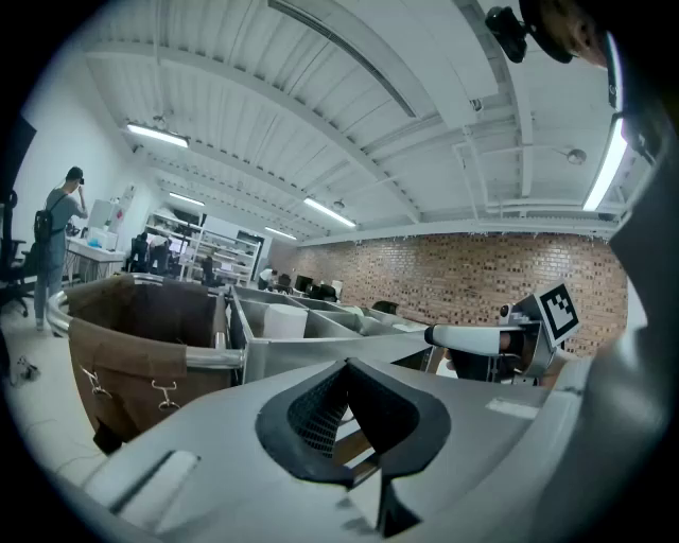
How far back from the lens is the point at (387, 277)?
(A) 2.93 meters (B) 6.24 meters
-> A
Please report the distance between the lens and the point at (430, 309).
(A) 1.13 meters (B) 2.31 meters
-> B
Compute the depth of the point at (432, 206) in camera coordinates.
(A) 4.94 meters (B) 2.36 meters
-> B
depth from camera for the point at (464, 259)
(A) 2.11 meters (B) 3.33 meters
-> A
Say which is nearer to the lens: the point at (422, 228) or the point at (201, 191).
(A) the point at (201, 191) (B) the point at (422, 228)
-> B
